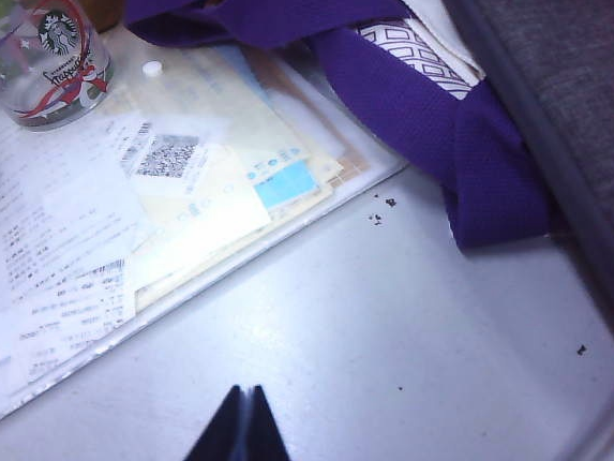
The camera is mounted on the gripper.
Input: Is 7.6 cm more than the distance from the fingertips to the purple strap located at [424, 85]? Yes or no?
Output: No.
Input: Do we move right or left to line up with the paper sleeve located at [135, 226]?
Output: Should be left.
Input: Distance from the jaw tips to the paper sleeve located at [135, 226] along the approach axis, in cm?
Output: Around 13.4 cm forward.
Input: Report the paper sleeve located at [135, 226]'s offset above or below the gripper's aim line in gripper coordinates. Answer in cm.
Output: It's 5.4 cm down in the gripper's frame.
